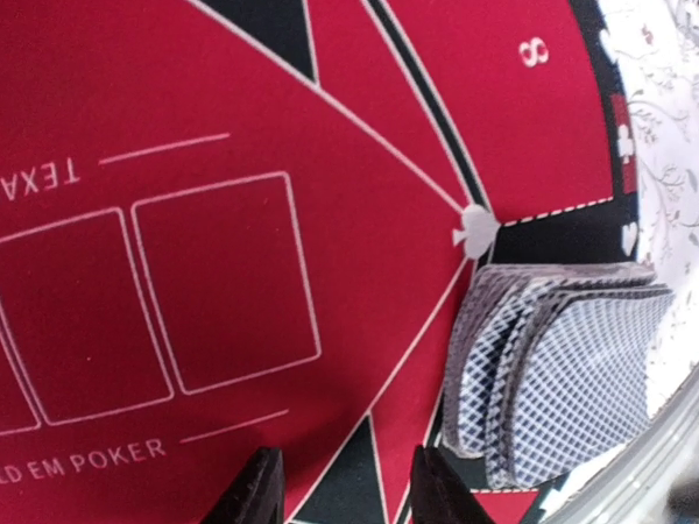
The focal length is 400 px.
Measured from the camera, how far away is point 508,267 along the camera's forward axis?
10.5 centimetres

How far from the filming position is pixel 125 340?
0.254 feet

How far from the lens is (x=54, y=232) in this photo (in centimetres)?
6.8

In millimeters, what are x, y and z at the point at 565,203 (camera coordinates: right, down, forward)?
(75, -20, 123)

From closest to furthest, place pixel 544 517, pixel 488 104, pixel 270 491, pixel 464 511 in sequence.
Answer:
pixel 464 511 → pixel 270 491 → pixel 488 104 → pixel 544 517

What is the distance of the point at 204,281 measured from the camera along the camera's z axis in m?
0.083

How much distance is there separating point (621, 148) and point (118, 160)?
0.574 feet

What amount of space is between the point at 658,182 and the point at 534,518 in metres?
0.182

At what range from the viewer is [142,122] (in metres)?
0.072

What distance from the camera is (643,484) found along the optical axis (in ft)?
0.773

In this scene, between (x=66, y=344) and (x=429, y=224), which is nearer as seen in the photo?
(x=66, y=344)

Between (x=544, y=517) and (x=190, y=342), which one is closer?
(x=190, y=342)

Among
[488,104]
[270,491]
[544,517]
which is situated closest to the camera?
[270,491]

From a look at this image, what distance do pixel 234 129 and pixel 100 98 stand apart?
31 mm

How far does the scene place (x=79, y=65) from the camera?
0.209 ft

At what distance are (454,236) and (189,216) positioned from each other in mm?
68

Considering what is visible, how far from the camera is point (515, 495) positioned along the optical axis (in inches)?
5.68

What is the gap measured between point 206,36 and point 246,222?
43mm

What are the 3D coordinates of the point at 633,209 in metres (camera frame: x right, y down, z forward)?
(0.125, -0.023, 0.143)

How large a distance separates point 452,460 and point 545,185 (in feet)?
0.321

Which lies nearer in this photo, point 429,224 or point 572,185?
point 429,224

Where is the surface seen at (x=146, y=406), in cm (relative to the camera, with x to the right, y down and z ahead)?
(-4.8, 3.4, 8.1)

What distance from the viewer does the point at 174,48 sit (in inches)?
2.80
